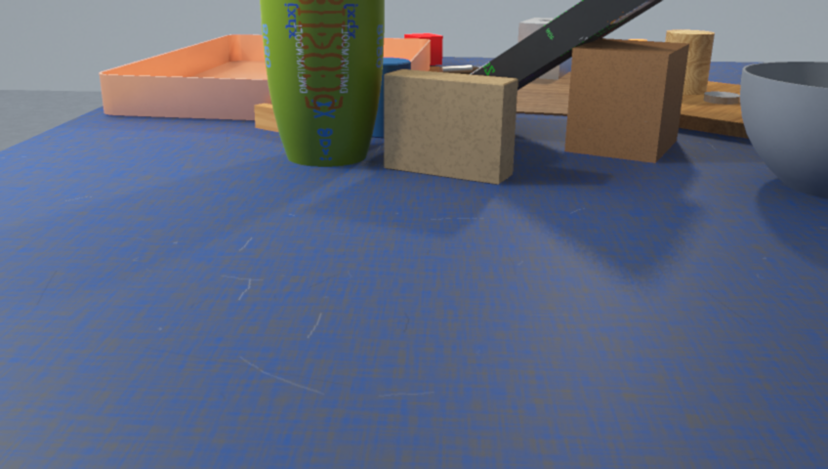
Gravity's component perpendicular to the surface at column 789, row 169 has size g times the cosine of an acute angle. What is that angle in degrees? 50 deg
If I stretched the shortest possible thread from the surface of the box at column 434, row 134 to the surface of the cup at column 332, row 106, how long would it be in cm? 1.2 cm
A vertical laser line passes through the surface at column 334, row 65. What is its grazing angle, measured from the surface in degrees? 4 deg
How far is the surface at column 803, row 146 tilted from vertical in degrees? 23 deg
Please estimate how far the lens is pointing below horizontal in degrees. 20 deg
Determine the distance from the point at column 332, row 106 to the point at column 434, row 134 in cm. 7.2 cm
